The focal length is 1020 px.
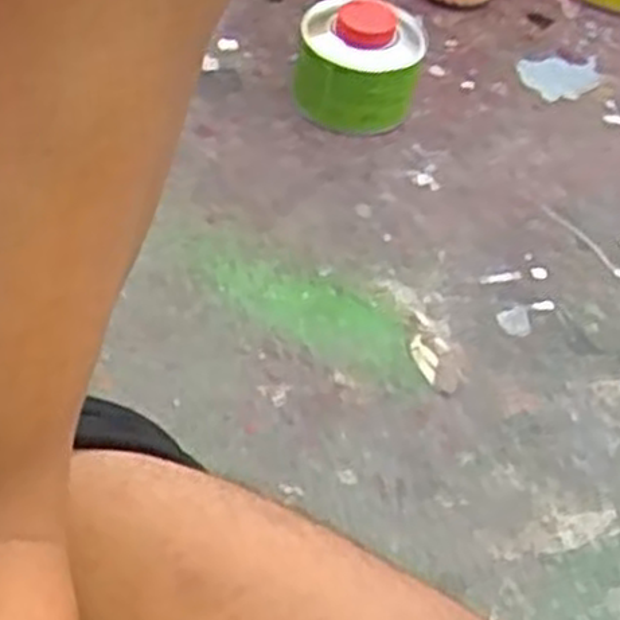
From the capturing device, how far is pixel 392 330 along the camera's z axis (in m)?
0.690

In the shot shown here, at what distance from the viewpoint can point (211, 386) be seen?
0.642 meters

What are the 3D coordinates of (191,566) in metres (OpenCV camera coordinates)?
(-0.034, 0.074, 0.288)

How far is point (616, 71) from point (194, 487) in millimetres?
740

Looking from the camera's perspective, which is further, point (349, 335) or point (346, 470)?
point (349, 335)

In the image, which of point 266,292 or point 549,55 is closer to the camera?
point 266,292

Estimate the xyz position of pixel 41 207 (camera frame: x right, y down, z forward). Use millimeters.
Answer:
(-58, -22, 218)

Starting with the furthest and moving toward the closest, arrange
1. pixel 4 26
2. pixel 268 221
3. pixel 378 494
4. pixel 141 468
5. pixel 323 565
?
pixel 268 221
pixel 378 494
pixel 141 468
pixel 323 565
pixel 4 26

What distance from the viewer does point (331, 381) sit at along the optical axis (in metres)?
0.653

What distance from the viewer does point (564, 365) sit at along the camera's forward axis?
0.695 metres

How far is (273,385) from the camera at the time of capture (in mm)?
644

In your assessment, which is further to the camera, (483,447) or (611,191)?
(611,191)

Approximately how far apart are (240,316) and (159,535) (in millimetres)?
388

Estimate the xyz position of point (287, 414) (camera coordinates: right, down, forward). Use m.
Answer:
(-0.015, 0.066, 0.631)

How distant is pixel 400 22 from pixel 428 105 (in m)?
0.084

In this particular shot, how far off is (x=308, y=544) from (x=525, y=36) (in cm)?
75.7

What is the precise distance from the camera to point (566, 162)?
83.5 centimetres

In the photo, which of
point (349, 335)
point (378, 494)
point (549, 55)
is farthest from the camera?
point (549, 55)

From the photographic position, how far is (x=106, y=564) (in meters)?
0.298

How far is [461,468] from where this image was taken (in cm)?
62.1

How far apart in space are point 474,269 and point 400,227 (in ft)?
0.208

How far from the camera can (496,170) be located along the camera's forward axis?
81.8cm

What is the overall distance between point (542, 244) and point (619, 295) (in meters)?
0.068
